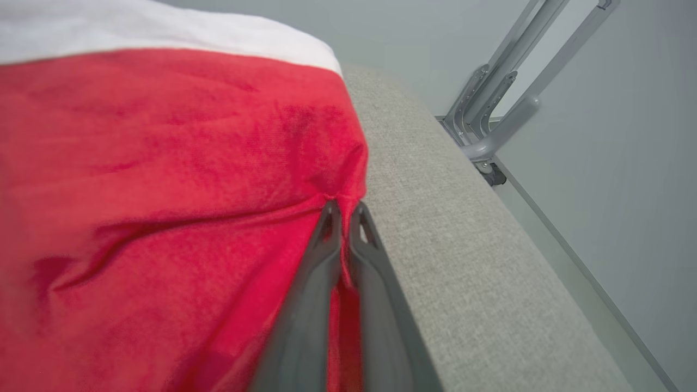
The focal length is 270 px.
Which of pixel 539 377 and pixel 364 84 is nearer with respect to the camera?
pixel 539 377

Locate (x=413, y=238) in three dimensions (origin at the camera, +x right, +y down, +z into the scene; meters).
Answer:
(0.037, 0.025, 0.145)

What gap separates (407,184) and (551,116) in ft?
1.54

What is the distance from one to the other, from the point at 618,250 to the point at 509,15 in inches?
19.15

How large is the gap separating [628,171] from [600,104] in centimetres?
11.3

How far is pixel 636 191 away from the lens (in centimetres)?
38.3

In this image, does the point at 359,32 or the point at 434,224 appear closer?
the point at 434,224

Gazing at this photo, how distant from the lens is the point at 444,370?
0.355ft

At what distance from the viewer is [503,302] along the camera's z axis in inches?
5.33

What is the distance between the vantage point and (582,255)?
18.37 inches

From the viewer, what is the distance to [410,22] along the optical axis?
488 mm

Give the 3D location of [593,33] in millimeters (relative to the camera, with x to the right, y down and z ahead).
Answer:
(393, -253, 399)

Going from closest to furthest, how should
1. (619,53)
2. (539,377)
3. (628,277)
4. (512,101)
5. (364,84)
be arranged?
(539,377)
(364,84)
(619,53)
(628,277)
(512,101)

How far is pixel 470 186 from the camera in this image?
18.7 centimetres

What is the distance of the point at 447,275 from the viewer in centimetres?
13.6

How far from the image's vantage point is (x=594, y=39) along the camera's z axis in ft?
1.31

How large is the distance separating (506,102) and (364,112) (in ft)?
1.89
